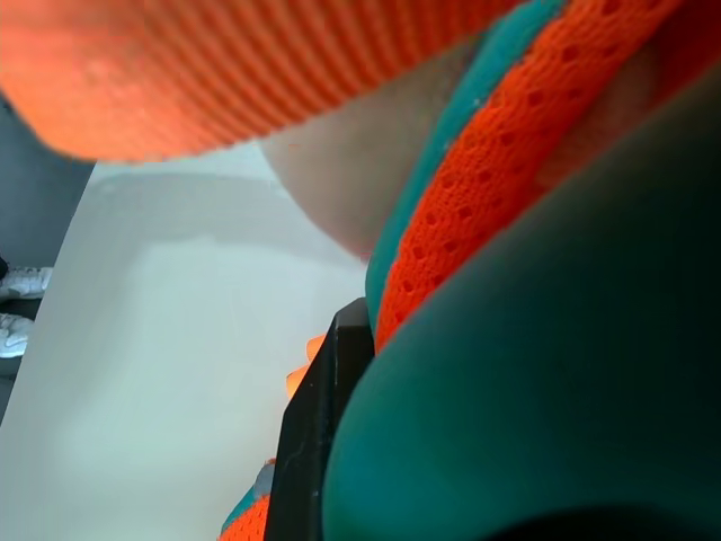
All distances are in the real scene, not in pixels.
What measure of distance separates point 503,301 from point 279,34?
56 mm

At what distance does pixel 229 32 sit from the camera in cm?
7.4

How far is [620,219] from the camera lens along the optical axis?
59mm

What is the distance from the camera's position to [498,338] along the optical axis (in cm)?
6.2

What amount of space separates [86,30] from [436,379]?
8.2 centimetres

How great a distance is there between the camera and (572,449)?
0.06m

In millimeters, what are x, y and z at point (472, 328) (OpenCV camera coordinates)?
(17, 8, 64)

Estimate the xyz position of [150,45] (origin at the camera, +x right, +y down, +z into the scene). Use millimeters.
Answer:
(-35, -39, 76)

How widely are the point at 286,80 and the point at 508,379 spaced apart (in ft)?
0.21

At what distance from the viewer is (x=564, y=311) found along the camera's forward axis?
0.06 meters

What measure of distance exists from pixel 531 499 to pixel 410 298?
0.03 metres

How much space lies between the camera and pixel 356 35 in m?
0.07

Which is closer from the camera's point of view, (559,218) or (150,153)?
(559,218)

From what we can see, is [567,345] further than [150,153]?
No

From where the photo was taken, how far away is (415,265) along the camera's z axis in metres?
0.07

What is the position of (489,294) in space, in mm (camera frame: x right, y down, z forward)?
(20, 4, 64)

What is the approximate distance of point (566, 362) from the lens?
61 millimetres

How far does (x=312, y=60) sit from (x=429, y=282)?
0.145 ft

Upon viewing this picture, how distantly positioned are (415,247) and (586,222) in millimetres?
24

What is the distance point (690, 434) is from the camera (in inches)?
2.26

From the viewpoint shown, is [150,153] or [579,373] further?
[150,153]
